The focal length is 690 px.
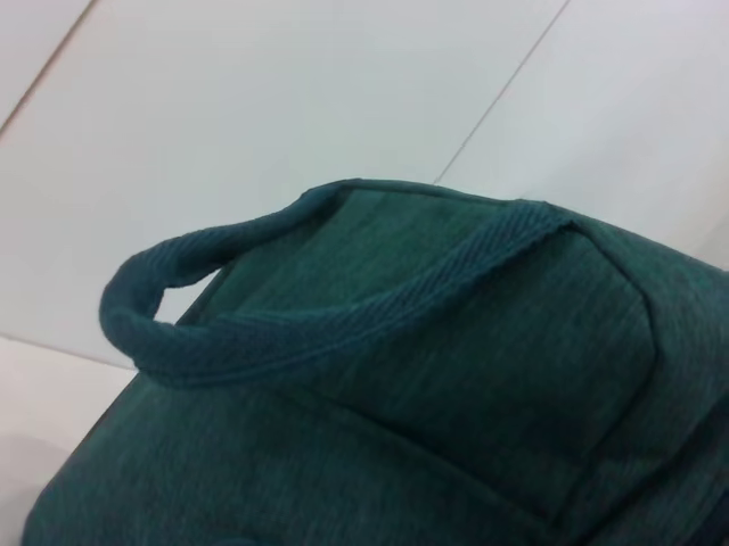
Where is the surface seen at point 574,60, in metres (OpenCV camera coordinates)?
(0.232, -0.230, 0.746)

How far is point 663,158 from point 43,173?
959 millimetres

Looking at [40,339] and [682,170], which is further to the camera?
[682,170]

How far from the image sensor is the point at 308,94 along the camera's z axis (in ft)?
1.672

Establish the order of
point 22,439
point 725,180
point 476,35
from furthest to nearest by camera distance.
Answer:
1. point 725,180
2. point 476,35
3. point 22,439

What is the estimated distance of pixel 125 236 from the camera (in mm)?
466

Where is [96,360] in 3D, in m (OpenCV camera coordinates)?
(-0.188, 0.061, 0.504)

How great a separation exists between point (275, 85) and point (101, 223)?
0.150 metres

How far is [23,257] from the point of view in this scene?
1.388 feet

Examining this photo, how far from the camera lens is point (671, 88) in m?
0.960

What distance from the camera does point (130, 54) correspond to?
1.313 ft

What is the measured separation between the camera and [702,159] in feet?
4.026

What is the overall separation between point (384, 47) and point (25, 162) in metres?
0.277

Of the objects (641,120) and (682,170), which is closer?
(641,120)

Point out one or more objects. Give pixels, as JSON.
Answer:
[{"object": "blue bag", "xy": [456, 386]}]

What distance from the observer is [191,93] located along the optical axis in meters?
0.442

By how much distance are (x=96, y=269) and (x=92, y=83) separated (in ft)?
0.418

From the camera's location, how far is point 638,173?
1053 mm
